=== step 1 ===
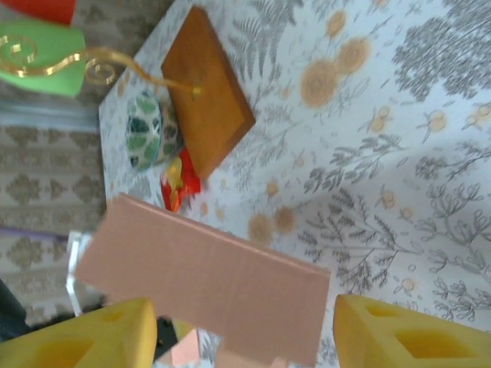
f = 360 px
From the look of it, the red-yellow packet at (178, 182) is 499 millimeters from the camera.
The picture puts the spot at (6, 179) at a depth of 773 millimeters.
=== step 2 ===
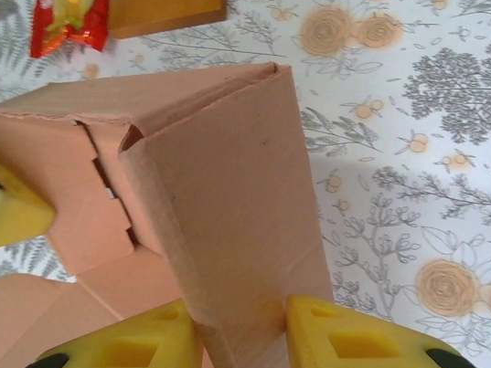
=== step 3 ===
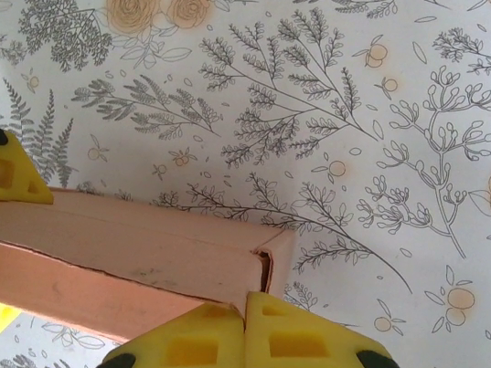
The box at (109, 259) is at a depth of 101 millimeters.
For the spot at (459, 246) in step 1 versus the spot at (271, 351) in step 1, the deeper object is the spot at (459, 246) in step 1.
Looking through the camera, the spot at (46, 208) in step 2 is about 178 millimeters away.
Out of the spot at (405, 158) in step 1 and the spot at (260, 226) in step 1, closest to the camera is the spot at (405, 158) in step 1.
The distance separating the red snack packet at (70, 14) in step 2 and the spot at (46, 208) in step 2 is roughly 261 millimeters.
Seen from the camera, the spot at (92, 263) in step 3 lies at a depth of 97 millimeters.
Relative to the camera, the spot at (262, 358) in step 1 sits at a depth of 132 millimeters.
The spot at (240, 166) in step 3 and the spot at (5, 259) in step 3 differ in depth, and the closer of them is the spot at (5, 259) in step 3.
